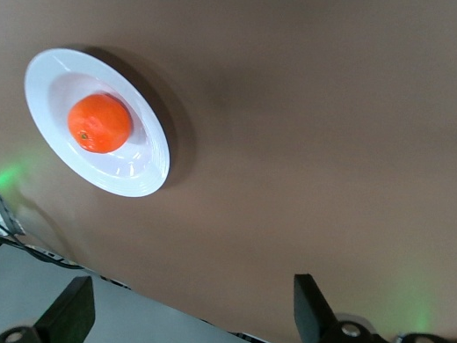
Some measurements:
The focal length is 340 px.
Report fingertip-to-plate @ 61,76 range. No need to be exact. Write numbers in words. Thirty-five centimetres.
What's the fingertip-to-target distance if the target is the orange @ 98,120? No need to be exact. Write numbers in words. Twenty-nine centimetres.
